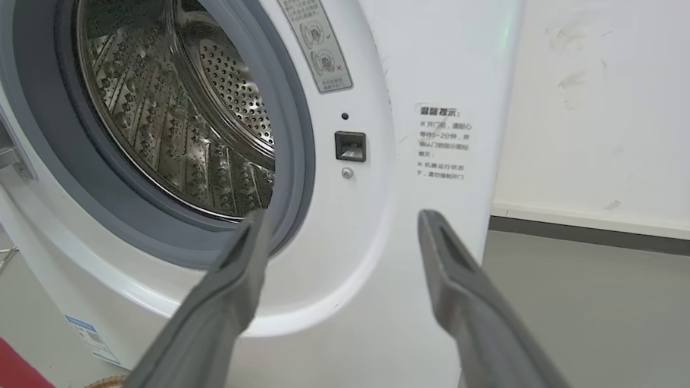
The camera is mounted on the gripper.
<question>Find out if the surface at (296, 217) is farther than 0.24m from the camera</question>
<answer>Yes</answer>
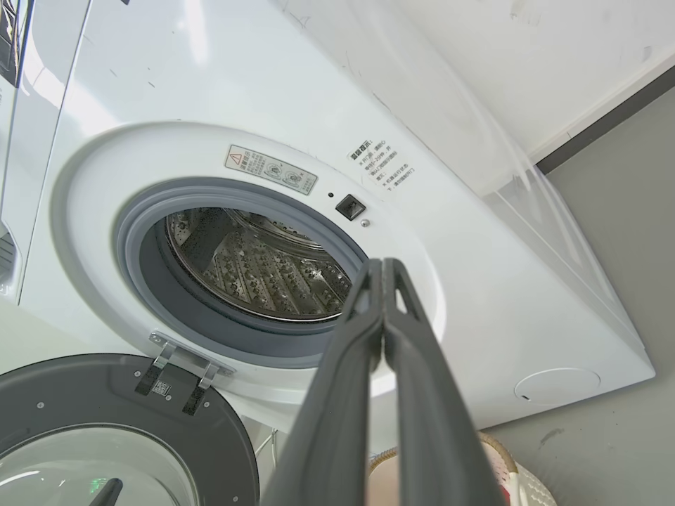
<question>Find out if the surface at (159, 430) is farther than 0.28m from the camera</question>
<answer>Yes</answer>
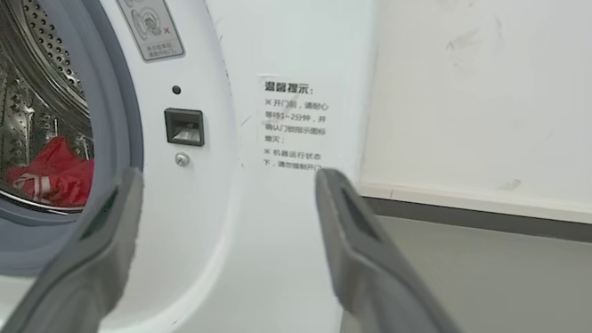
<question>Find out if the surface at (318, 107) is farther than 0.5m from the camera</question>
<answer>No</answer>
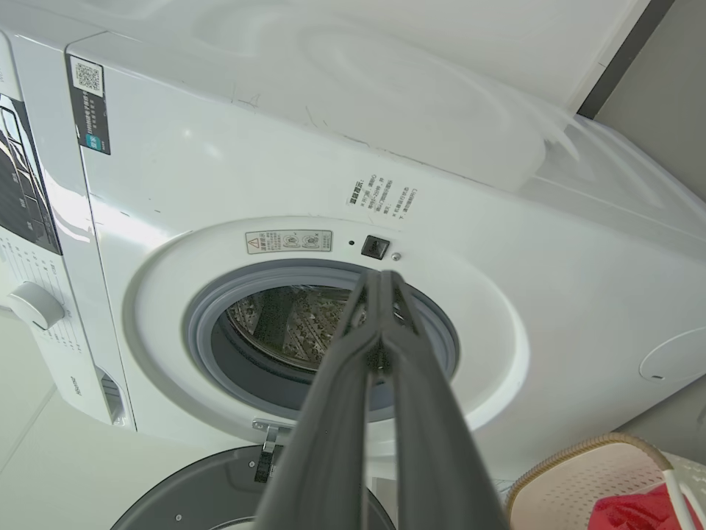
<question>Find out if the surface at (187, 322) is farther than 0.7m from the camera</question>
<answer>No</answer>
